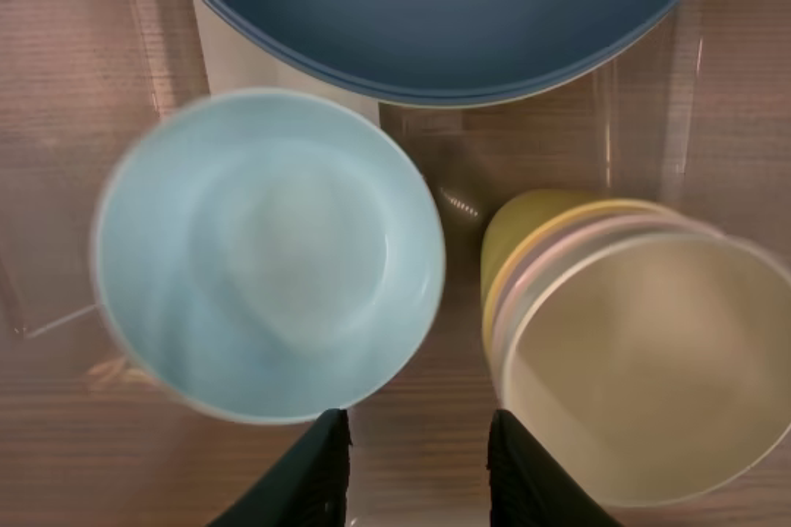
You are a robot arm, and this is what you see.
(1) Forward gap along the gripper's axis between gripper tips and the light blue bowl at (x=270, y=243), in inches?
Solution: 5 in
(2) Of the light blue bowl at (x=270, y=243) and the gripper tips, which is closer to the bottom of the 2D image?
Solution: The gripper tips
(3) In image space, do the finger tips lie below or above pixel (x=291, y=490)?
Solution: Above
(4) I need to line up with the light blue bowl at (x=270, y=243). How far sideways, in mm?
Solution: Left: 70 mm
